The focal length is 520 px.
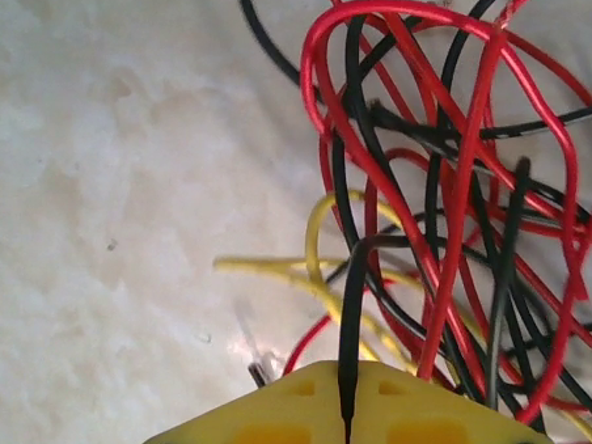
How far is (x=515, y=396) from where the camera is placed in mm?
161

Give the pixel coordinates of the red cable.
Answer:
(482, 111)

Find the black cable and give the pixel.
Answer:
[347, 308]

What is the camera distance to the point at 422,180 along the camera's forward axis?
6.90 inches

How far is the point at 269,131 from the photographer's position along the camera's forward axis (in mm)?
196

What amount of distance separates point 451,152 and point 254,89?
0.300ft

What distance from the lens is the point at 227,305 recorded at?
209mm

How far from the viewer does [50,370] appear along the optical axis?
0.248 metres

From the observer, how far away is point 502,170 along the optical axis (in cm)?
13.7

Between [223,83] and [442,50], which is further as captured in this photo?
[223,83]

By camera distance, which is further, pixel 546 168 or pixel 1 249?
pixel 1 249

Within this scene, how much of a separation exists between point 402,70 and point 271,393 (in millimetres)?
130

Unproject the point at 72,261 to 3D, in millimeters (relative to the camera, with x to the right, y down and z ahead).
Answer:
(-99, 17, 238)

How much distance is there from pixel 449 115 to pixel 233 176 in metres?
0.099

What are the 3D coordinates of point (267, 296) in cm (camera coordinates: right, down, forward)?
(-1.1, 2.9, 20.2)

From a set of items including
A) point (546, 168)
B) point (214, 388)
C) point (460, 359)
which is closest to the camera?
point (460, 359)

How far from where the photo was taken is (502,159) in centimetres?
16.5

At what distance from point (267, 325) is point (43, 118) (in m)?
0.139

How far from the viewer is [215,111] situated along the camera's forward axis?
8.04 inches
